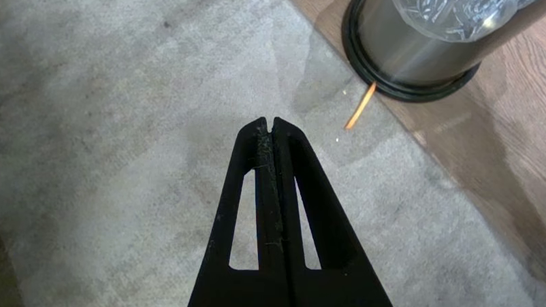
Prompt: Does the gap between the lens and the spot at pixel [94, 212] exceed 40 cm? (yes/no)
Response: Yes.

Prompt: How far does the camera sit from the spot at pixel [248, 30] (centimetres)? Use a full sentence.
Response: From where the picture was taken, the spot at pixel [248, 30] is about 75.6 cm away.

Prompt: How much is the distance from the spot at pixel [314, 84] to the spot at pixel [99, 65] (centimetres)? Use a full sentence.
Response: From the spot at pixel [314, 84] to the spot at pixel [99, 65] it is 36.2 cm.

Prompt: How far apart are the spot at pixel [248, 30] and the spot at pixel [94, 212] in real space, point to point (centimetres)? Use a full sentence.
Response: Going straight from the spot at pixel [248, 30] to the spot at pixel [94, 212] covers 39.3 cm.

Prompt: What distance is the spot at pixel [299, 60] from the camera at (centimetres)? Use a full sentence.
Response: The spot at pixel [299, 60] is at a depth of 75.4 cm.

Prompt: What is the distance between the camera and the spot at pixel [314, 84] (centimetres)? Use a full sentence.
Response: Relative to the camera, the spot at pixel [314, 84] sits at a depth of 74.7 cm.

Prompt: how far away is the spot at pixel [150, 160] from the camera in this shot
Give it in centimetres. Use a full sentence.
Response: The spot at pixel [150, 160] appears at a camera distance of 69.5 cm.

